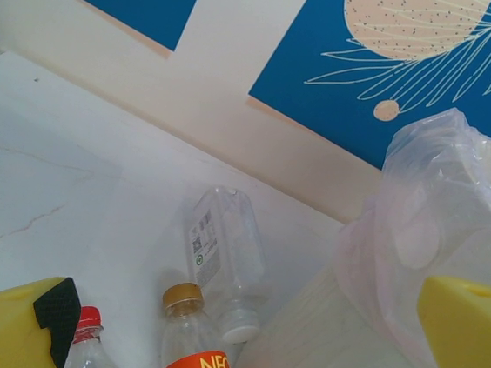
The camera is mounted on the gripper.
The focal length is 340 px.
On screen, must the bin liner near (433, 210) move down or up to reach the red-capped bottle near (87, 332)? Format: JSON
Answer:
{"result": "down"}
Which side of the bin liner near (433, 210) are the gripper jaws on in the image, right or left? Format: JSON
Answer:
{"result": "left"}
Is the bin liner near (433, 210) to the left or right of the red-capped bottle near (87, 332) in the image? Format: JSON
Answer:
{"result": "right"}
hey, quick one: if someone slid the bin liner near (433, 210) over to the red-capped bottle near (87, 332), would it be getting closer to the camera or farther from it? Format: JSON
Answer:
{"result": "farther"}
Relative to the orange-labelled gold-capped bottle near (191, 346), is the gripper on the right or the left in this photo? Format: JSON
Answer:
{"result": "right"}
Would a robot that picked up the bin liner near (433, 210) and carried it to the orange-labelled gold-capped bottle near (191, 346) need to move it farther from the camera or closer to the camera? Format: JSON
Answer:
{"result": "farther"}
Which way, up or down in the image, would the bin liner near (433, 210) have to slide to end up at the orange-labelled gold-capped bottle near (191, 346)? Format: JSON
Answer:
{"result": "down"}
